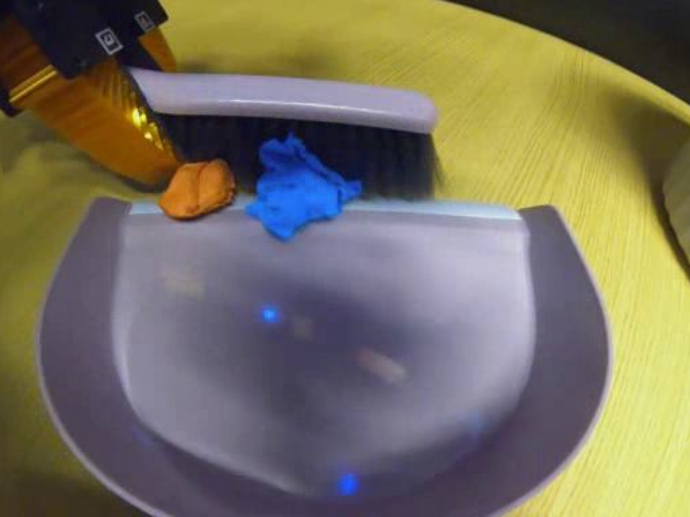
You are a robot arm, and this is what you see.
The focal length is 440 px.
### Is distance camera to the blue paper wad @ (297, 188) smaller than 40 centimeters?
Yes.

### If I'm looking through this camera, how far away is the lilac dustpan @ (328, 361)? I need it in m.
0.154 meters.

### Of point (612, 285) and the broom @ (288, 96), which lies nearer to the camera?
The broom @ (288, 96).

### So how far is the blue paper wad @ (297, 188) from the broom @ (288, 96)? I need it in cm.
4.4 centimeters.

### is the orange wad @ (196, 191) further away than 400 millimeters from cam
No.

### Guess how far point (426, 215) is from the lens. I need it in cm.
18.6 centimeters.

